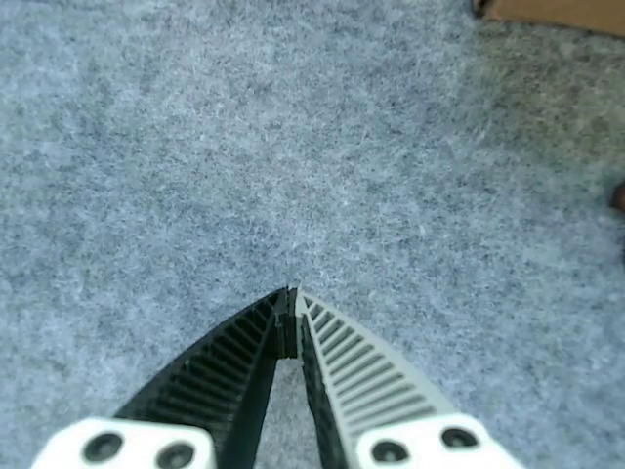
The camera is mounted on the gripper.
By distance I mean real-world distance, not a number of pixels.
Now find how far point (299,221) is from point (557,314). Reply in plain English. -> My estimate is 8 cm.
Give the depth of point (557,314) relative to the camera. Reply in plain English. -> It's about 13 cm away.
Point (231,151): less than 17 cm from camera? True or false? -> True
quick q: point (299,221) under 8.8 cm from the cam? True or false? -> False
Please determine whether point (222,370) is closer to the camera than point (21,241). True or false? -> True
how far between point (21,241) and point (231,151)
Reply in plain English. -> Straight line: 7 cm.
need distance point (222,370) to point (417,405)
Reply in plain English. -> ~4 cm
